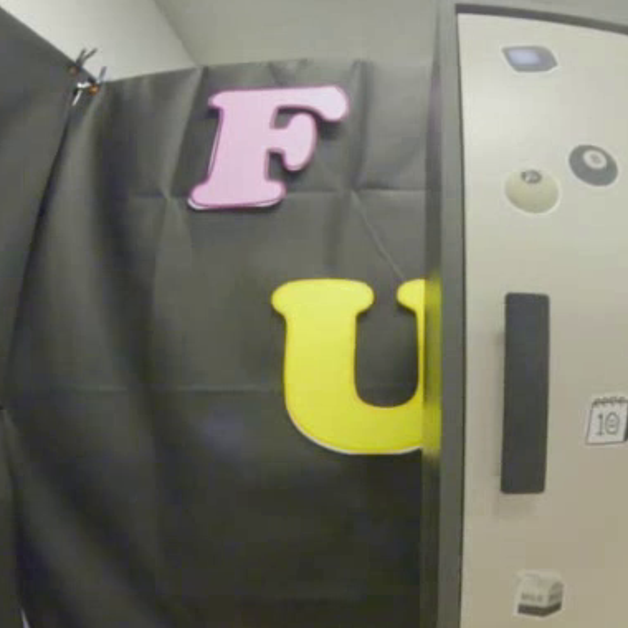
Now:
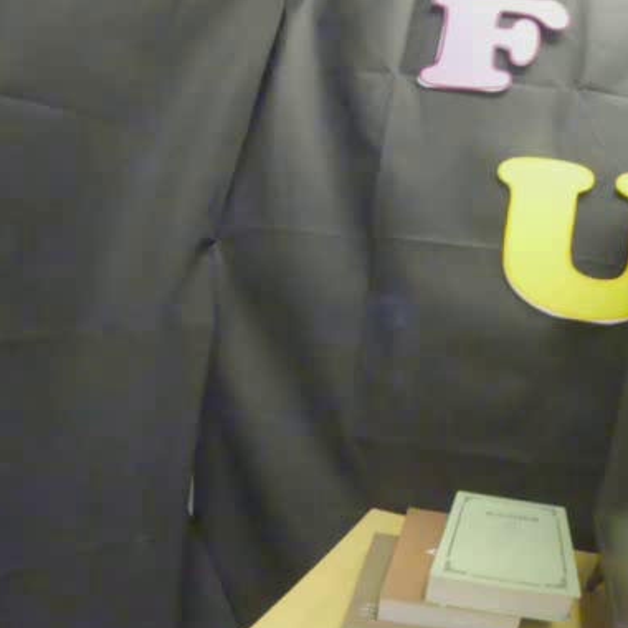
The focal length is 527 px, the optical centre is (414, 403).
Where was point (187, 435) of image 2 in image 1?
[13, 608]
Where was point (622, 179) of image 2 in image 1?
[403, 289]
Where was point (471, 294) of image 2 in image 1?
[257, 442]
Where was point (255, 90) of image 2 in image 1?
[30, 229]
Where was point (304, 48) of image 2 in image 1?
[81, 174]
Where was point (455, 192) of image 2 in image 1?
[230, 329]
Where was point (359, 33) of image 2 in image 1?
[133, 151]
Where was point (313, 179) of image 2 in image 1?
[87, 327]
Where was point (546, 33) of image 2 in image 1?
[323, 127]
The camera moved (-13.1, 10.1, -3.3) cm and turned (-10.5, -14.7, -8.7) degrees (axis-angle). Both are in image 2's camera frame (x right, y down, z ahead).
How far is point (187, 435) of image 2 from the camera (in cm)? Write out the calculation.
In image 1: (13, 608)
Lens distortion: too large to triangulate
Depth by eye ≈ 89.8 cm
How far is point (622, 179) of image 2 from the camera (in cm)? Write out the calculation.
In image 1: (403, 289)
Lens distortion: too large to triangulate
Depth by eye ≈ 80.6 cm
